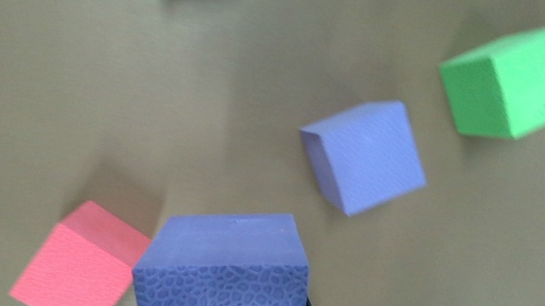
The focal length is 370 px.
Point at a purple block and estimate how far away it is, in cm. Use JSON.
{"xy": [221, 280], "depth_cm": 12.4}
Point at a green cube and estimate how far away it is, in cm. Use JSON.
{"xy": [499, 83], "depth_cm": 24.7}
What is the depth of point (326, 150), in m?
0.243
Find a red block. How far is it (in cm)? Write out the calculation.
Location: (77, 276)
Edges: (45, 242), (122, 296)
Apparent size = √((122 - 45)² + (296 - 242)²) = 94 px
True size ≈ 6.1 cm
Distance from the camera = focal length · true size / apparent size = 370 · 6.1 / 94 = 24.0 cm
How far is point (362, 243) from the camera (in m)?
0.321
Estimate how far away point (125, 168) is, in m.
0.289
